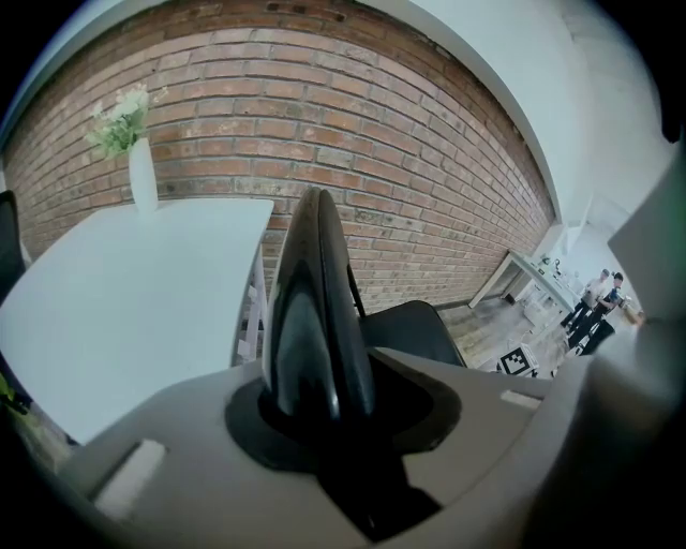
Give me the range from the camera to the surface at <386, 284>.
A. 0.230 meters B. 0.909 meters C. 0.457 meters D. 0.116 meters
B
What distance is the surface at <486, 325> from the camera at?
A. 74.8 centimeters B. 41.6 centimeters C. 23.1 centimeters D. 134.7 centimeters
D
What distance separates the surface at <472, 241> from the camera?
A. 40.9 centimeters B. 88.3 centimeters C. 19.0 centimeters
B
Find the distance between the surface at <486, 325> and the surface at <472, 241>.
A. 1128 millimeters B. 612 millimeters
A
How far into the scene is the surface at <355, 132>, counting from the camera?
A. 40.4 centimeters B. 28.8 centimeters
A
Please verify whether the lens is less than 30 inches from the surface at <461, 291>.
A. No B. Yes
A
